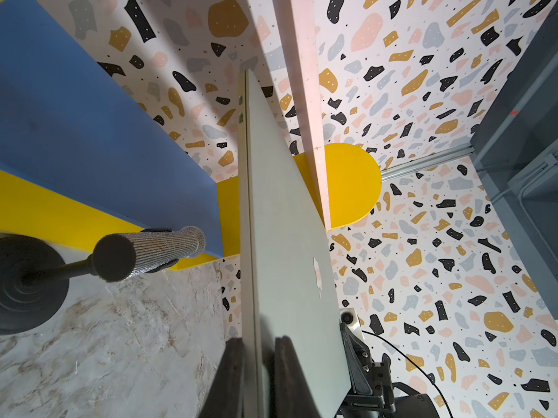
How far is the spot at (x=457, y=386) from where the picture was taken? Roughly 65.7 centimetres from the viewpoint.
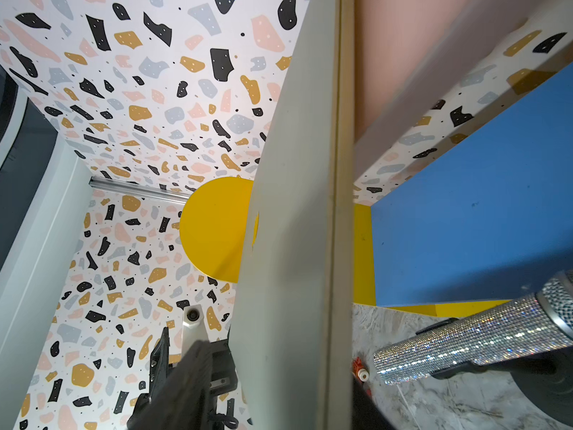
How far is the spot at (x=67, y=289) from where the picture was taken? Roughly 69.2 centimetres from the viewpoint.
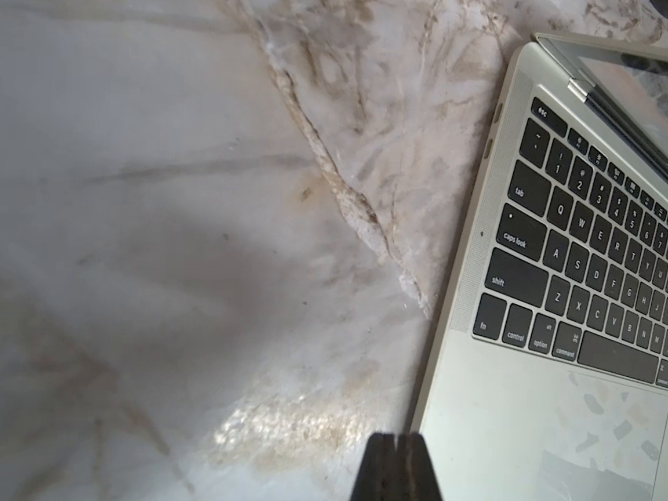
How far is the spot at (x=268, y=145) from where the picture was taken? Roughly 12.0 centimetres from the viewpoint.
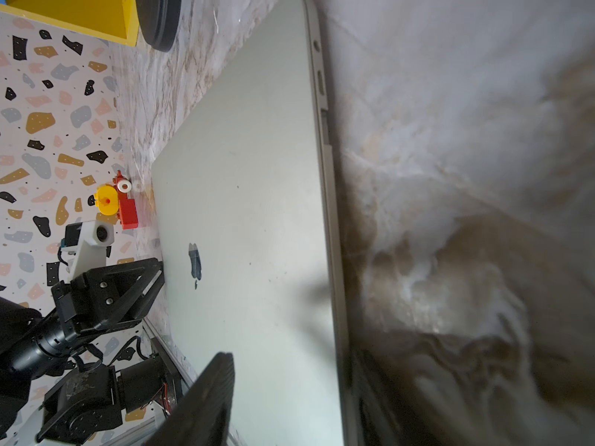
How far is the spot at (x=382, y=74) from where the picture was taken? Roughly 8.1 centimetres from the viewpoint.
